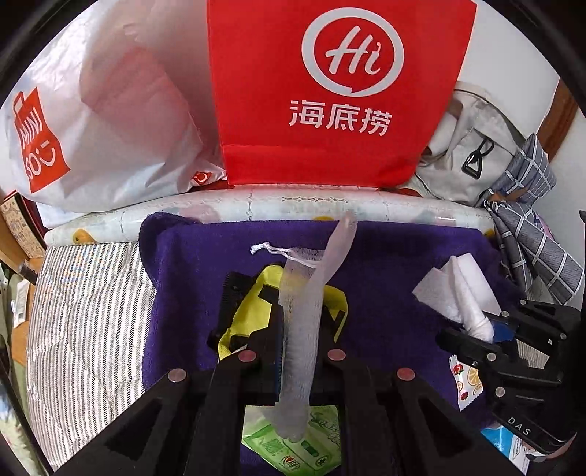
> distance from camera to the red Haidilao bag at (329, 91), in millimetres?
149mm
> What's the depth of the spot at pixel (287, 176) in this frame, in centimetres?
23.0cm
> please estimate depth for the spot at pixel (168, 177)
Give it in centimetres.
18.5cm
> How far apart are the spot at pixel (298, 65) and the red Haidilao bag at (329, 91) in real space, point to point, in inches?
1.4in
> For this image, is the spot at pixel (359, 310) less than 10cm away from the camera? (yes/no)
no
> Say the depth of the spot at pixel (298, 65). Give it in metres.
0.128m
